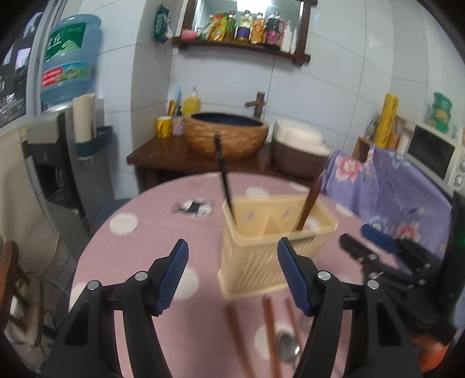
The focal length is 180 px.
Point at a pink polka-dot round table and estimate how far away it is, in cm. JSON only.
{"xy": [139, 249], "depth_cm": 30.7}
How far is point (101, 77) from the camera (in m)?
0.49
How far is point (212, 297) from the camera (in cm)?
25.6
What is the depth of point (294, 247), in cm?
20.0
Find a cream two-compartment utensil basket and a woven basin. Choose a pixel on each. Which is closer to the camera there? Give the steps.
Cream two-compartment utensil basket: pixel (256, 261), depth ≈ 19.8 cm
Woven basin: pixel (227, 136), depth ≈ 62.5 cm
Compare the depths: 19.8 < 62.5
Closer to the camera: cream two-compartment utensil basket
